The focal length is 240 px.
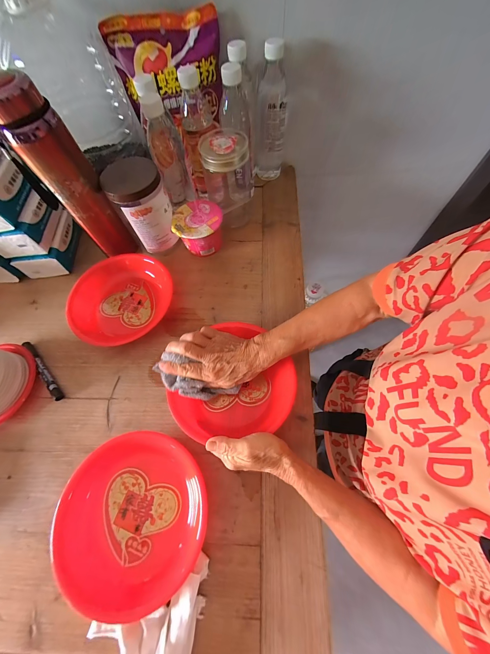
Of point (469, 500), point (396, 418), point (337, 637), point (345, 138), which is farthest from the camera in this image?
point (337, 637)

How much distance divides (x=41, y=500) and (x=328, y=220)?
0.98m

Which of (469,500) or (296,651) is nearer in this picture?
(469,500)

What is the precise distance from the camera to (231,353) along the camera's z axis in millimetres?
358

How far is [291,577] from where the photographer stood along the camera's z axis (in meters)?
0.31

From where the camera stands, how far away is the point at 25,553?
1.081 feet

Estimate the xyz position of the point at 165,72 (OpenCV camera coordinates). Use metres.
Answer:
(-0.140, -0.451, 0.431)

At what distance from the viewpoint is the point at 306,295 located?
88.5 centimetres

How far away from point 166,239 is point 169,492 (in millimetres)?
437

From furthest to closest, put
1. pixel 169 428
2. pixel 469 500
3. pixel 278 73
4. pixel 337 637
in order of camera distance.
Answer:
1. pixel 337 637
2. pixel 278 73
3. pixel 169 428
4. pixel 469 500

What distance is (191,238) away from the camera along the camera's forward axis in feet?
1.49

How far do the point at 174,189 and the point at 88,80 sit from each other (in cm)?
24.3

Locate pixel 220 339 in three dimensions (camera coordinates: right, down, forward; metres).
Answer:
(-0.037, 0.019, 0.373)

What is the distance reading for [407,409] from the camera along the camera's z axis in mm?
253

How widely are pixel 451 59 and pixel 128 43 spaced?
0.64 meters

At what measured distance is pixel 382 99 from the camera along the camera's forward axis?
522 millimetres

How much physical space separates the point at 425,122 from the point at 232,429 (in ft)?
2.54

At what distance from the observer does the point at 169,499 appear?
34.1 centimetres

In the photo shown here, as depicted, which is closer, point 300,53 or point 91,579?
point 91,579

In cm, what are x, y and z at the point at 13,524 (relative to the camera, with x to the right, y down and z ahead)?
(-32.6, 27.8, 34.3)

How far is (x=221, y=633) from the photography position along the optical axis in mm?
291

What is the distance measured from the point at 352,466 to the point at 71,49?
2.734 feet

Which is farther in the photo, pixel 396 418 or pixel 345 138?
pixel 345 138
